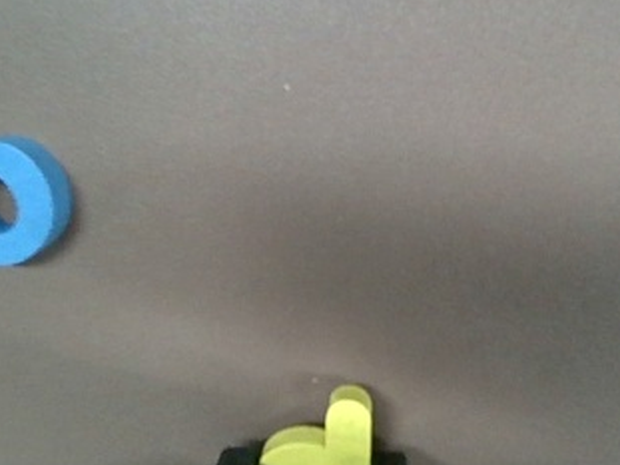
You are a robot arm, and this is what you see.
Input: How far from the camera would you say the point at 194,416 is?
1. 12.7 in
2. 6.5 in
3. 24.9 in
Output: 2
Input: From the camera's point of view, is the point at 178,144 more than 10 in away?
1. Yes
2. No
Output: 2
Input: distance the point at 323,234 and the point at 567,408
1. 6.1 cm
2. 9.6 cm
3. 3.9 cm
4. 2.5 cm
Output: 1
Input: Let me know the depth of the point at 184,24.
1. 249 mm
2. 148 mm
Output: 2
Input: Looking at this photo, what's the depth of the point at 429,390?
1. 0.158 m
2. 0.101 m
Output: 1
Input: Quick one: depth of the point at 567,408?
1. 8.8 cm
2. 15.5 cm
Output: 2
